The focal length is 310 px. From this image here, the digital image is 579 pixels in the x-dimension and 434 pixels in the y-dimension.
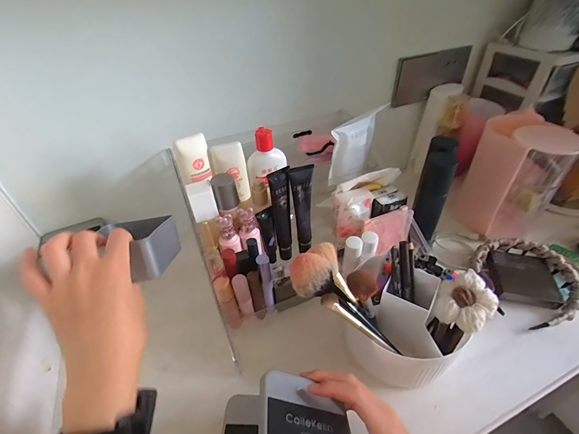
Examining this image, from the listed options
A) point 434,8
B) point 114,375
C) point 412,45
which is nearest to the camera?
point 114,375

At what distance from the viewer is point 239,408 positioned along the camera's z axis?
31.9 cm

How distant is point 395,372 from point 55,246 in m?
0.380

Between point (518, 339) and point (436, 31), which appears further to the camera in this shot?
point (436, 31)

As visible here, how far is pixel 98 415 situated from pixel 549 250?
606 millimetres

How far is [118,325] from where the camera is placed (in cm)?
25.2

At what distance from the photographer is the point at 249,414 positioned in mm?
315

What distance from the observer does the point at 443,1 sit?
0.711 metres

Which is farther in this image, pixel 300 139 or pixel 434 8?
pixel 434 8

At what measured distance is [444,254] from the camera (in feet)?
1.688

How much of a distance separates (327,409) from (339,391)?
0.028 meters

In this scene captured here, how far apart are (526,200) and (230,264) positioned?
18.90 inches

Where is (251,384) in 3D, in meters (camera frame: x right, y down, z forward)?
(-0.047, 0.208, 0.380)

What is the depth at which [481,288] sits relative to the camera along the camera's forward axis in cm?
33.4

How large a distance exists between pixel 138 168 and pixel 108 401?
1.213 ft

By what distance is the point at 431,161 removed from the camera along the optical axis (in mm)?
426

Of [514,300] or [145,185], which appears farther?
[145,185]

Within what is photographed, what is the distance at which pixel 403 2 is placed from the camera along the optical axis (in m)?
0.803

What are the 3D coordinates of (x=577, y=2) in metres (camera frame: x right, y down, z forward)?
(0.462, -0.345, 0.497)

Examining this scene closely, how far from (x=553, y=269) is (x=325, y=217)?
1.164ft

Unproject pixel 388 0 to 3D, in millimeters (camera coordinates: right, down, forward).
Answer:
(262, -575, 820)

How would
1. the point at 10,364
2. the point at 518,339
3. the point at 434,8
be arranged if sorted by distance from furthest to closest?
the point at 434,8, the point at 518,339, the point at 10,364

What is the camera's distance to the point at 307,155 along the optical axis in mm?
513
